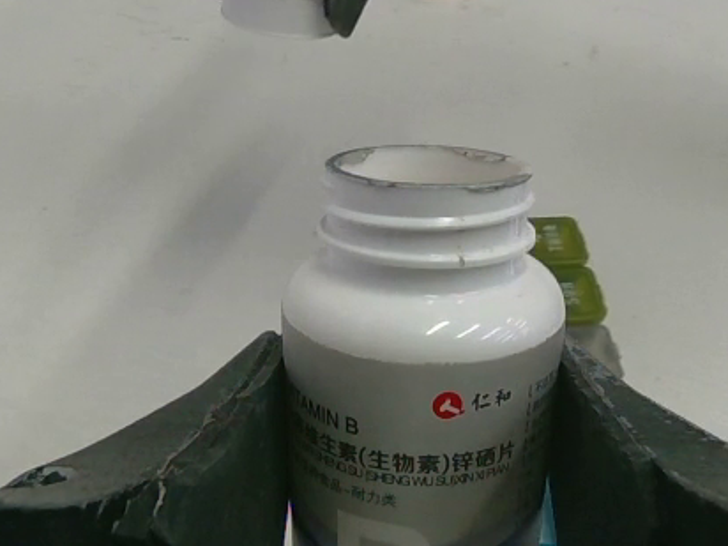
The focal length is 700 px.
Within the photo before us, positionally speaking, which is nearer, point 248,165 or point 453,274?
point 453,274

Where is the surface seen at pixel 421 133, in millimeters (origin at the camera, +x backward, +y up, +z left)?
(-385, 78, -32)

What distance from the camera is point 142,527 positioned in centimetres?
7.0

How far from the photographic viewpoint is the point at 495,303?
0.352 feet

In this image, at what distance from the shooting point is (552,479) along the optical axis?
0.133 m

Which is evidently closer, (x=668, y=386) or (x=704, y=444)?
(x=704, y=444)

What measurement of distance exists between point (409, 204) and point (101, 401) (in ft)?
0.723

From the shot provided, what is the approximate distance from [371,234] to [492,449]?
0.130ft

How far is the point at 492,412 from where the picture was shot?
108 mm

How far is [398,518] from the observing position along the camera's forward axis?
11.3 centimetres

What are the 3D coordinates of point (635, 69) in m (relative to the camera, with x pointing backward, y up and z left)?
(-0.425, 0.129, -0.172)

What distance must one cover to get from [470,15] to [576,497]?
1.344 feet

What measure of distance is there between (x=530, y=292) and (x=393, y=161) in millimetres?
31

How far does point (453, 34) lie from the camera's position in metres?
0.445

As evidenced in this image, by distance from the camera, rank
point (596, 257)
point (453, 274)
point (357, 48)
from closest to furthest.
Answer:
point (453, 274)
point (596, 257)
point (357, 48)

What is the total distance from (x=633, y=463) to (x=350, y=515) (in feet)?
0.173

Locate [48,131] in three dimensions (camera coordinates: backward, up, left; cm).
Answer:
(-38.1, 7.5, 16.7)

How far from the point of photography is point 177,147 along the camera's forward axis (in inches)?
14.75

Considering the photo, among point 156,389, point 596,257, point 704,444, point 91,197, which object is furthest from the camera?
point 91,197

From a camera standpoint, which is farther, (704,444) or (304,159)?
(304,159)

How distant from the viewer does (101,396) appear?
11.18 inches

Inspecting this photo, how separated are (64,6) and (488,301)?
0.443 metres

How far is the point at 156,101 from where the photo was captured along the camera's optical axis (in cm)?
39.8
